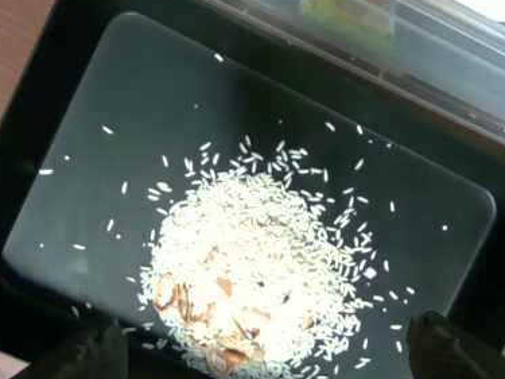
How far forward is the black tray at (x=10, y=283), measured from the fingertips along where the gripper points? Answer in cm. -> approx. 11.8cm
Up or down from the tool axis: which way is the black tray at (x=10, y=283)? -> down
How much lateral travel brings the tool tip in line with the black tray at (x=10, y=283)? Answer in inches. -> 5.4in left
